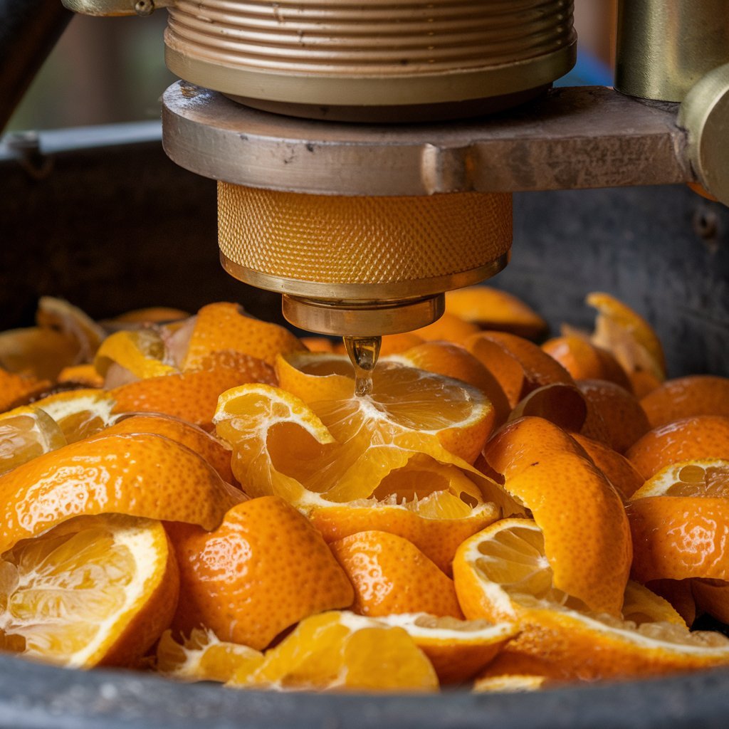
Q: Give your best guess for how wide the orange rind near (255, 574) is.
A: 4.3 cm
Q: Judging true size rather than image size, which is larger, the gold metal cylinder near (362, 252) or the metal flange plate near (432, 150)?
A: The metal flange plate
